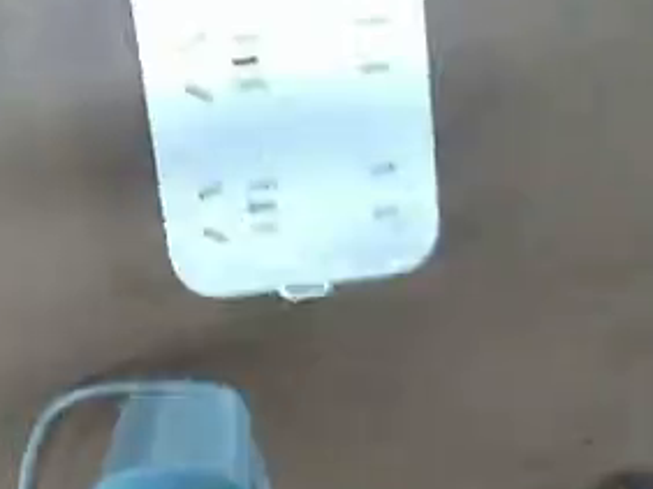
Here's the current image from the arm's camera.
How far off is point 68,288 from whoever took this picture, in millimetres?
The z-distance from the camera to point 68,288 is 280 millimetres.

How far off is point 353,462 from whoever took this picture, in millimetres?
The z-distance from the camera to point 353,462 is 308 millimetres.

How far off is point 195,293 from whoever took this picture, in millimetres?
The z-distance from the camera to point 195,293 is 286 millimetres.

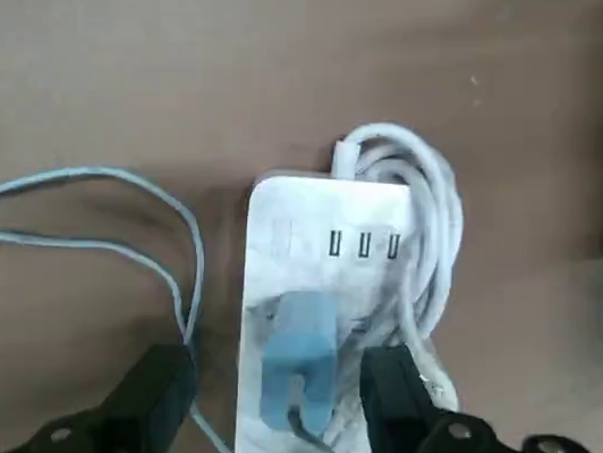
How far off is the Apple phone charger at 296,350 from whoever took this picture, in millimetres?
The z-distance from the camera to the Apple phone charger at 296,350 is 162 millimetres.

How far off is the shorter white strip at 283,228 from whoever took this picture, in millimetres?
The z-distance from the camera to the shorter white strip at 283,228 is 196 millimetres.

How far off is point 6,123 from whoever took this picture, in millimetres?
The z-distance from the camera to point 6,123 is 178 millimetres.

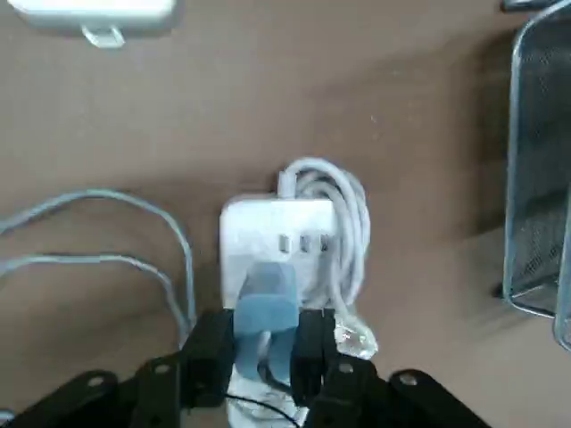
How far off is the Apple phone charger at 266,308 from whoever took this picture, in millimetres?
The z-distance from the camera to the Apple phone charger at 266,308 is 134 millimetres.

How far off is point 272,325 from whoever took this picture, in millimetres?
The z-distance from the camera to point 272,325 is 134 millimetres.

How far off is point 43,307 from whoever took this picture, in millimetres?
The z-distance from the camera to point 43,307 is 215 millimetres.

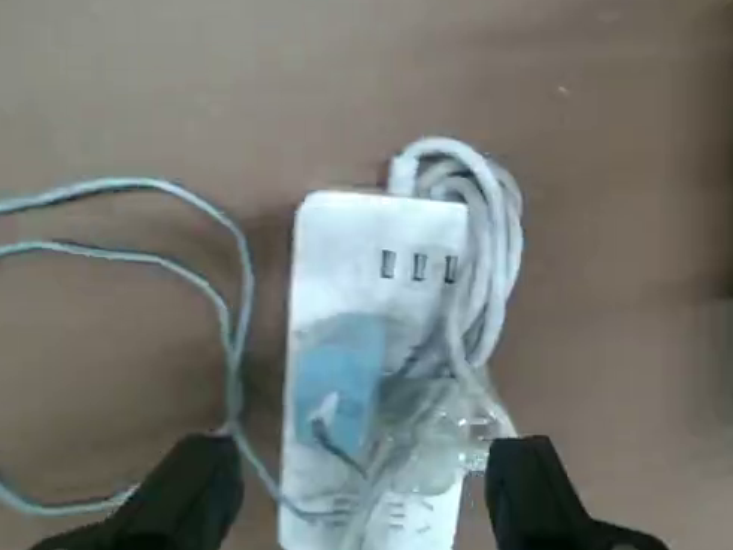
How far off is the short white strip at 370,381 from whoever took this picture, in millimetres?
The z-distance from the camera to the short white strip at 370,381 is 227 millimetres.

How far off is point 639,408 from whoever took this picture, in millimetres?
The z-distance from the camera to point 639,408 is 344 millimetres.

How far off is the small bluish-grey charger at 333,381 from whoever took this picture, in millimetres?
The z-distance from the camera to the small bluish-grey charger at 333,381 is 219 millimetres.

